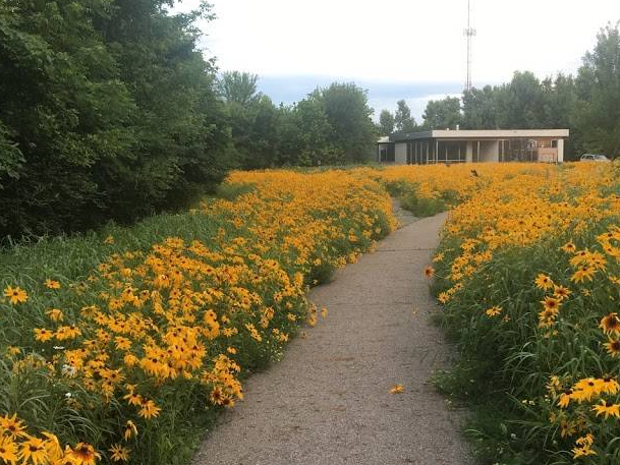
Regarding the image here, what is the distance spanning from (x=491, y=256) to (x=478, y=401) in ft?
4.82

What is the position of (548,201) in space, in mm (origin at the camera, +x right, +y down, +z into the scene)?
(2516, -320, 7194)

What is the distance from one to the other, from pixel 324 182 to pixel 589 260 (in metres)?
12.8

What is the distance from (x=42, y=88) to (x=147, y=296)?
5.59 meters

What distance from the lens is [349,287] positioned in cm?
845

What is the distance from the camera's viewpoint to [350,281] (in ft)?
29.0

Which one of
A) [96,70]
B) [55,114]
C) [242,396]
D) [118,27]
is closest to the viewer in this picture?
[242,396]

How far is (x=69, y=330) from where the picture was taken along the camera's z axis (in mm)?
3741

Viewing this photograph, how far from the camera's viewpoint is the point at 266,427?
13.8ft

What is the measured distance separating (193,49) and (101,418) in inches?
588

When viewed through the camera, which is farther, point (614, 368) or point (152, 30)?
point (152, 30)

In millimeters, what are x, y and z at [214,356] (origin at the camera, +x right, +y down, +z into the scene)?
(-657, 859, 4743)

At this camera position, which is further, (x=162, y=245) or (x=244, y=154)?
(x=244, y=154)

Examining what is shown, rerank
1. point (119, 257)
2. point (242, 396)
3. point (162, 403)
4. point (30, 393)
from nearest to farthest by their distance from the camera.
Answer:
1. point (30, 393)
2. point (162, 403)
3. point (242, 396)
4. point (119, 257)

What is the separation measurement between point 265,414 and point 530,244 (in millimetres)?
2310

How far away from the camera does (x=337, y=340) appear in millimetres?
6103

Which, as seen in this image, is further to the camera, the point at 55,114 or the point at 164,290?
the point at 55,114

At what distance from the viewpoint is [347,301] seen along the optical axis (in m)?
7.65

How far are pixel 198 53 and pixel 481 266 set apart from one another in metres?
13.2

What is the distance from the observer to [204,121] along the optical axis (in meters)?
16.7

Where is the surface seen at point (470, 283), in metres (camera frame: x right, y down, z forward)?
(1.29, 0.41, 5.47)

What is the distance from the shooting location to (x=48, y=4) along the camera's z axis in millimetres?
9657

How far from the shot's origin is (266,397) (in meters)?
4.73
